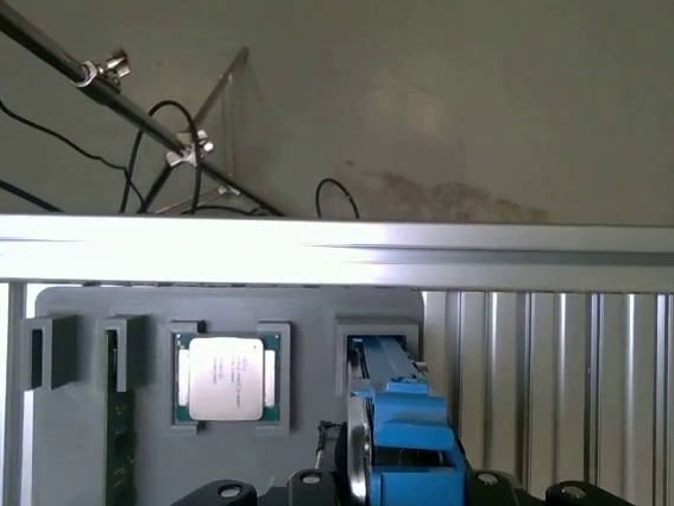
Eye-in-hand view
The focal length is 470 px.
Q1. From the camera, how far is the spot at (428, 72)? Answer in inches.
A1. 44.3

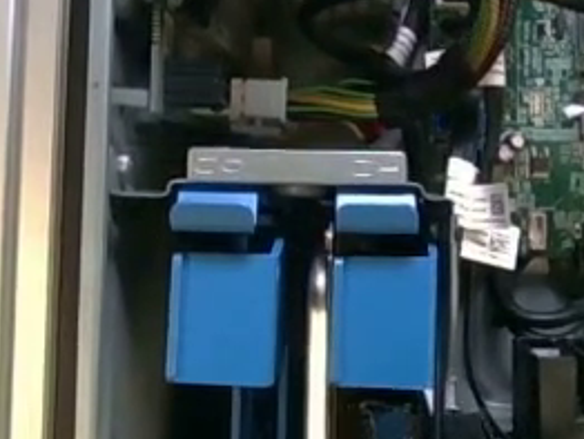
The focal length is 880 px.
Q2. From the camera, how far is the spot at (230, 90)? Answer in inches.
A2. 8.1

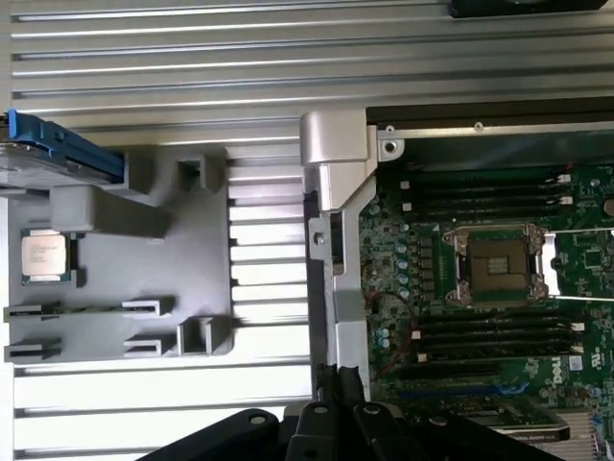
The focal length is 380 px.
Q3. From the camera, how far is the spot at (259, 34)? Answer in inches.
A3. 15.2

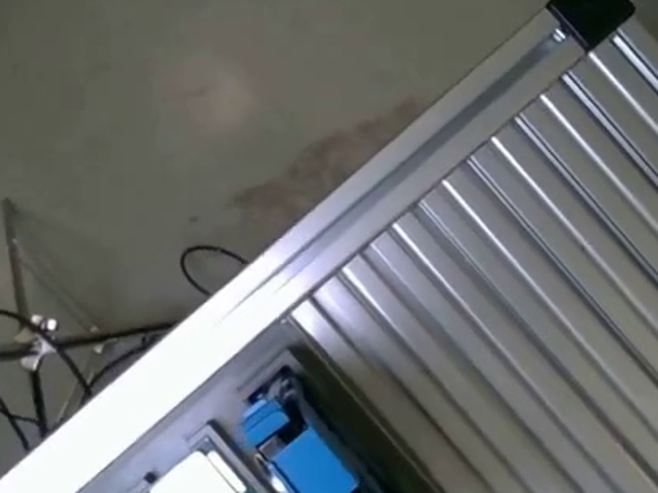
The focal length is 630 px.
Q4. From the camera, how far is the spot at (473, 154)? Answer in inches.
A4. 15.3

